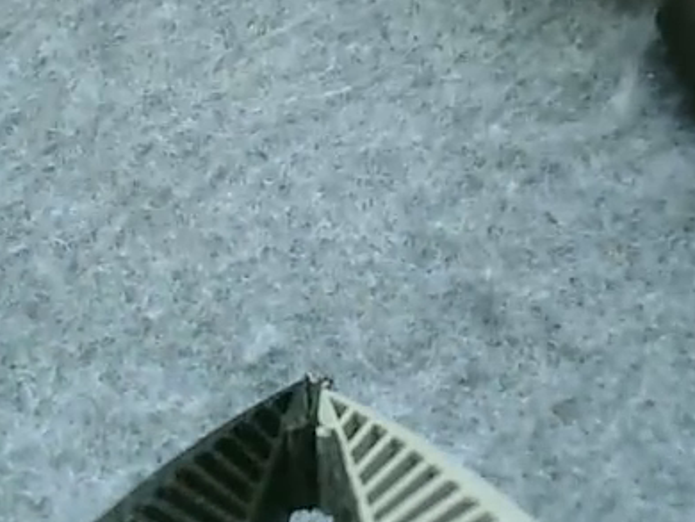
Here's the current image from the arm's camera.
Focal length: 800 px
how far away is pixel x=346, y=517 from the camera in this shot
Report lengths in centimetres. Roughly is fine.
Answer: Around 11 centimetres.
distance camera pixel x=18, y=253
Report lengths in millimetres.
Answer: Around 173 millimetres.
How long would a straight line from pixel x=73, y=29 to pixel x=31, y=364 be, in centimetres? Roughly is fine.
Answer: Around 7 centimetres.
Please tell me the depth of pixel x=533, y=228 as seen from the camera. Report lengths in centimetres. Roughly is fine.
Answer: Around 15 centimetres.
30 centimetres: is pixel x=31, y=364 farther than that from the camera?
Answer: No.
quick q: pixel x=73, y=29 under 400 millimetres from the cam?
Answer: Yes.
